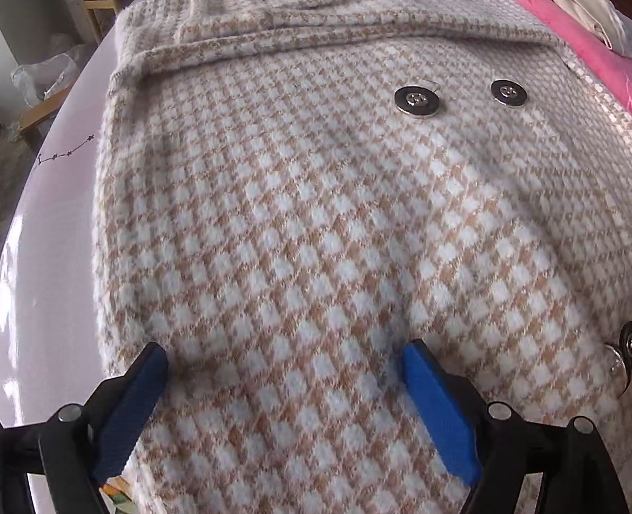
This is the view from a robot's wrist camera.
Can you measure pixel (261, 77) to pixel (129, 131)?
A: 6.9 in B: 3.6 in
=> B
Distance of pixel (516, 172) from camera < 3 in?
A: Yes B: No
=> B
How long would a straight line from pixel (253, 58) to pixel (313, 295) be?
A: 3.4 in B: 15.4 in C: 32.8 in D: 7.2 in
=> D
